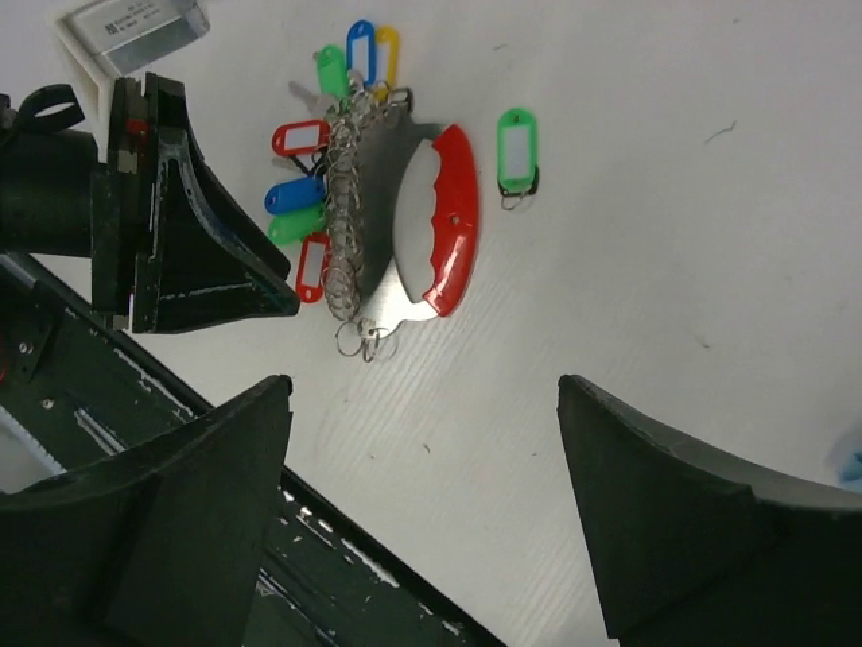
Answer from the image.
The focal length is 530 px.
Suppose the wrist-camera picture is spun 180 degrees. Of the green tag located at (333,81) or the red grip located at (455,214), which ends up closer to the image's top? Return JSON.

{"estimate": "the red grip"}

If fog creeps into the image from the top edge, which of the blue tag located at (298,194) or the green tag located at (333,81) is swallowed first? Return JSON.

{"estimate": "the green tag"}

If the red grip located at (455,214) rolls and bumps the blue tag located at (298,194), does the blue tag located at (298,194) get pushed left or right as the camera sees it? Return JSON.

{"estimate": "left"}

